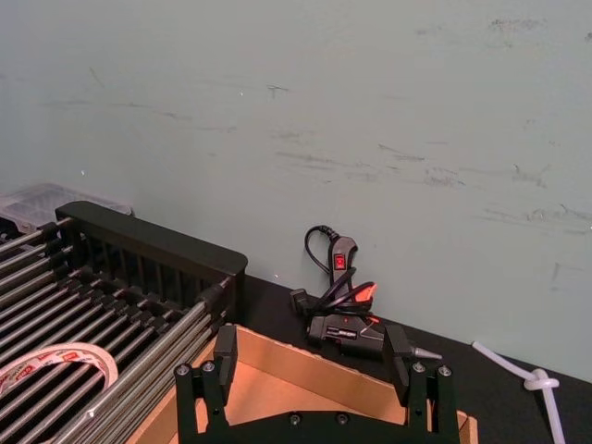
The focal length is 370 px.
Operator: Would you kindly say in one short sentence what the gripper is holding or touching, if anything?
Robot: The gripper doesn't appear to be holding anything, as its jaws are open and the space between them is empty.
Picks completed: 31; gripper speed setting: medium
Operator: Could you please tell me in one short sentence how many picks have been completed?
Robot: 31 picks have been completed.
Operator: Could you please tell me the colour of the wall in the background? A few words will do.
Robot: Pale grey-green
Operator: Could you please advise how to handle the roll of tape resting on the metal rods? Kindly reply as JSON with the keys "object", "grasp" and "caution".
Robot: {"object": "roll of tape", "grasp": "pinch the rim of the ring with one finger inside and one outside", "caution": "lift it straight up so that the fingers don't catch on the rods"}
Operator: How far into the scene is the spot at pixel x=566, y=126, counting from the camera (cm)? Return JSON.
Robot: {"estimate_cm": 25.7}
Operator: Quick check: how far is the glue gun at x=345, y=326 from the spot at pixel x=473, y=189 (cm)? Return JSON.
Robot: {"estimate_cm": 16.3}
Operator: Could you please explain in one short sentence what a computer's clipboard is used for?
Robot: It temporarily holds copied or cut data so that it can be pasted elsewhere.
